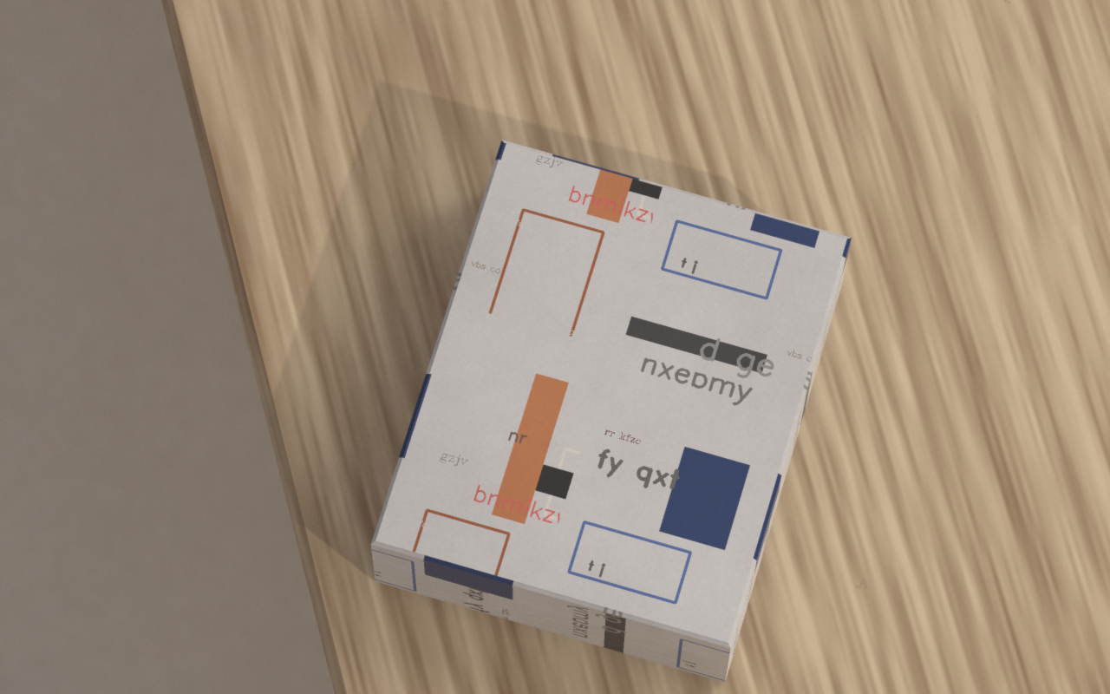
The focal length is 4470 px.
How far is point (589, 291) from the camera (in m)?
0.920
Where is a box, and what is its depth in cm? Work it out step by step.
Position in the image: (610, 410)
Opposite edges: (543, 629), (673, 187)
Apparent size = sqrt((673 - 543)^2 + (629 - 187)^2) = 461 px
Physical size: about 9.5 cm
Depth = focal length * physical size / apparent size = 4470 * 9.5 / 461 = 92.1 cm
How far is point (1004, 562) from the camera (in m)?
0.932
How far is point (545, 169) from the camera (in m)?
0.929
